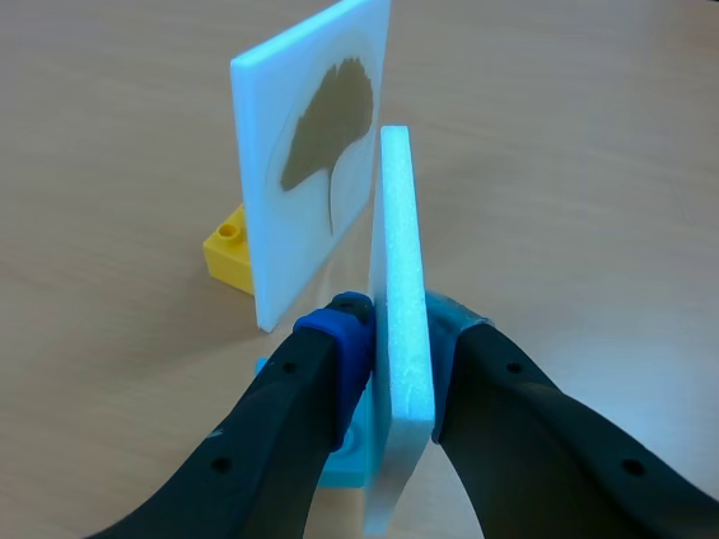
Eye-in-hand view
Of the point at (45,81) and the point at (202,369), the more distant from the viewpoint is the point at (45,81).
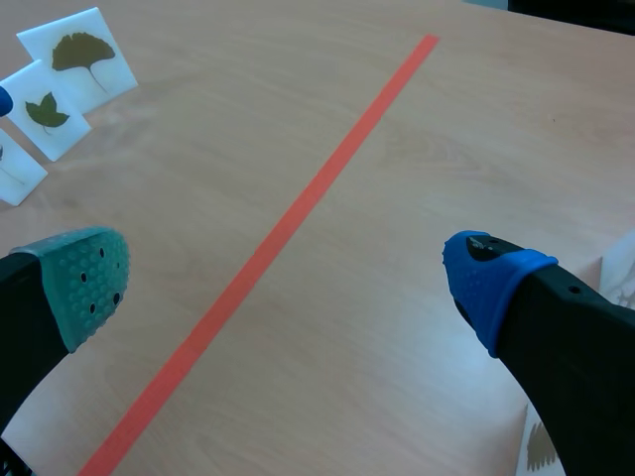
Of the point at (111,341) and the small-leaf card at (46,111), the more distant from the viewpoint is the small-leaf card at (46,111).
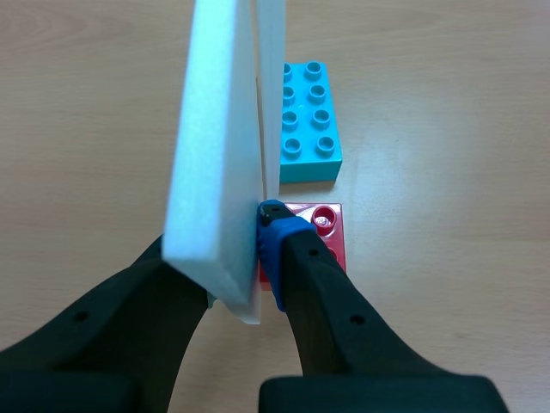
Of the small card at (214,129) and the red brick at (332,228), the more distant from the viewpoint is the red brick.
